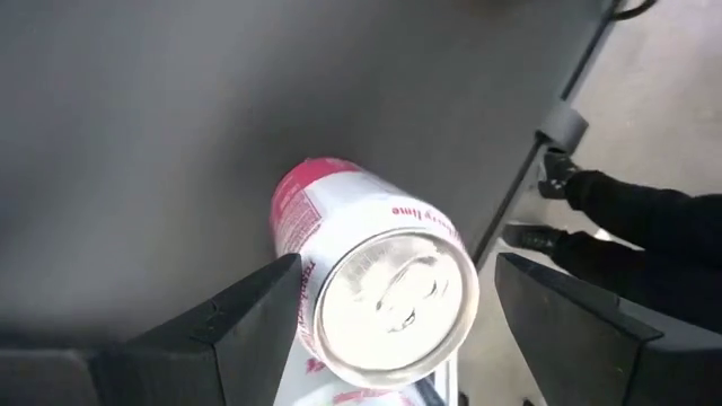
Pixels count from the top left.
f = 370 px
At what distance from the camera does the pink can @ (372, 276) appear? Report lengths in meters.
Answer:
0.112 m.
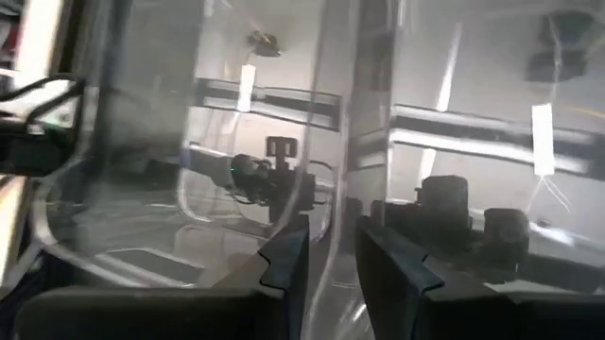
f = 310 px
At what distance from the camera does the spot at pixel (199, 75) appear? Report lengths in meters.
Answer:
0.275 m.
